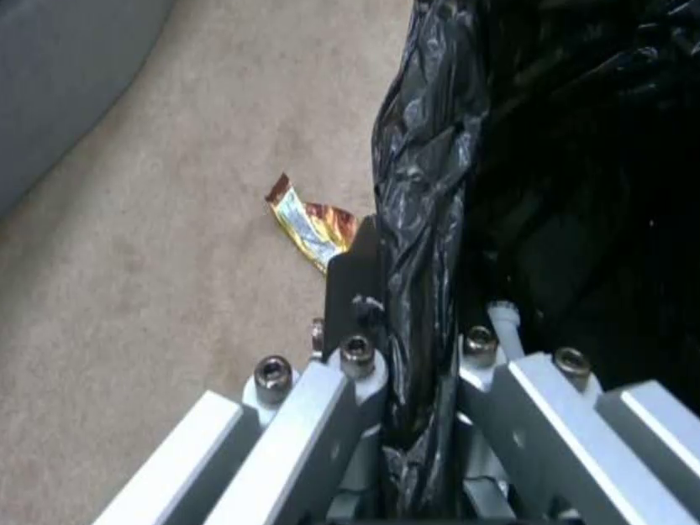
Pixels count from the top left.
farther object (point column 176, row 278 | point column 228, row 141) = Point column 228, row 141
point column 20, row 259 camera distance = 50.4 centimetres
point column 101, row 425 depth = 40.2 centimetres
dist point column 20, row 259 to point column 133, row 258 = 15.2 centimetres
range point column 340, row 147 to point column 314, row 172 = 5.4 centimetres
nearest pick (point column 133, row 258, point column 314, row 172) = Point column 133, row 258
